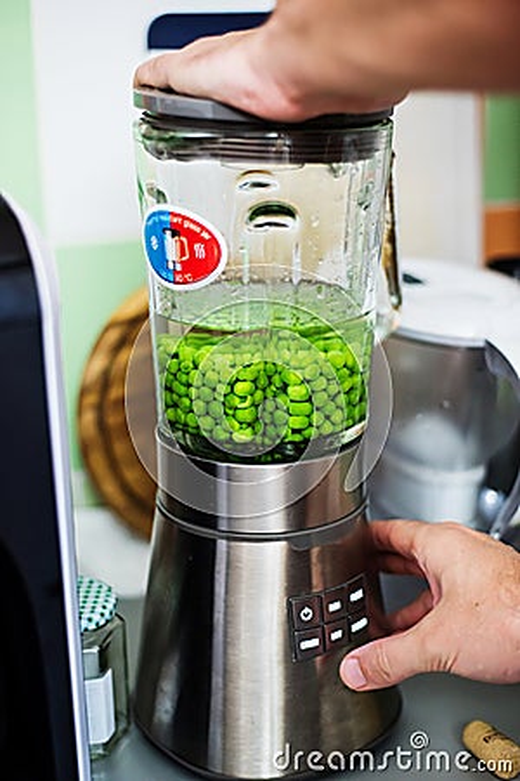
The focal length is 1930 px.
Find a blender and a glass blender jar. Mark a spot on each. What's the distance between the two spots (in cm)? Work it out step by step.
Blender: pixel (260, 433), depth ≈ 121.2 cm
Glass blender jar: pixel (260, 275), depth ≈ 123.5 cm
Difference in the image plane ≈ 10.0 cm
Depth difference = 123.5 − 121.2 = 2.3 cm
Distance = √(difference in the image plane² + depth difference²) = √(10.0² + 2.3²) = 10.3 cm
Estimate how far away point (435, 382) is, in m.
1.438
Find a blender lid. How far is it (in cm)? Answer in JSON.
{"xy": [231, 115], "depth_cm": 113.1}
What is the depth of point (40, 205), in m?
1.425
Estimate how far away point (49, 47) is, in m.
1.400
